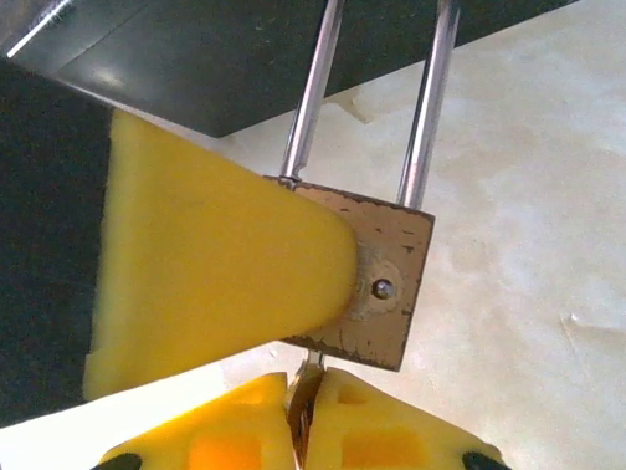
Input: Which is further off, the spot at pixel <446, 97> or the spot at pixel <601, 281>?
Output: spot at pixel <446, 97>
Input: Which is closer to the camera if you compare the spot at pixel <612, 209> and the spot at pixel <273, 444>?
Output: spot at pixel <273, 444>
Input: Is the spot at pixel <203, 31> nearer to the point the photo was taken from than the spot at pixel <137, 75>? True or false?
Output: true
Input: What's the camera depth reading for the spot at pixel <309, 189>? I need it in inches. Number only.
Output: 3
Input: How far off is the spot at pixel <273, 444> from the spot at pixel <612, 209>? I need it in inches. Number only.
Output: 4
